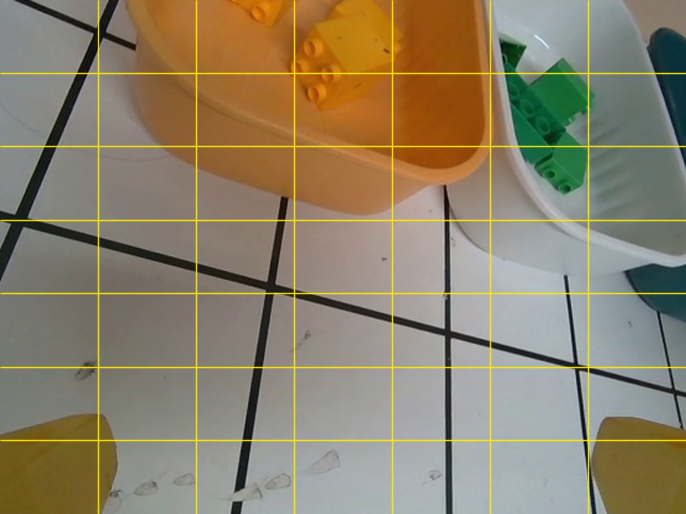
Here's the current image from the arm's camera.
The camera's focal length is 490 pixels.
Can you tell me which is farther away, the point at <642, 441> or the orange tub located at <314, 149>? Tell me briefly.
The orange tub located at <314, 149> is the farther one.

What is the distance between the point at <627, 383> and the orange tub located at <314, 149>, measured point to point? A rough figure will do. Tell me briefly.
Around 0.27 m, point to point.

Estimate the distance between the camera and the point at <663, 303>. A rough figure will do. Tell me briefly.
Its depth is about 0.34 m.

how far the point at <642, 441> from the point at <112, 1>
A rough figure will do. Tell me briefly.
My estimate is 0.27 m.

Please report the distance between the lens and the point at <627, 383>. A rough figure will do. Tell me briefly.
Looks like 0.31 m.

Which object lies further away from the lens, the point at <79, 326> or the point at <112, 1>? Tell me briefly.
The point at <112, 1> is more distant.

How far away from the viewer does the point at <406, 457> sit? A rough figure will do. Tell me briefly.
The depth is 0.22 m.

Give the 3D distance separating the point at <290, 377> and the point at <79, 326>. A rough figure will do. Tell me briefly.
The distance is about 0.08 m.

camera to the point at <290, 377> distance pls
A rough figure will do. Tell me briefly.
It's 0.21 m away.

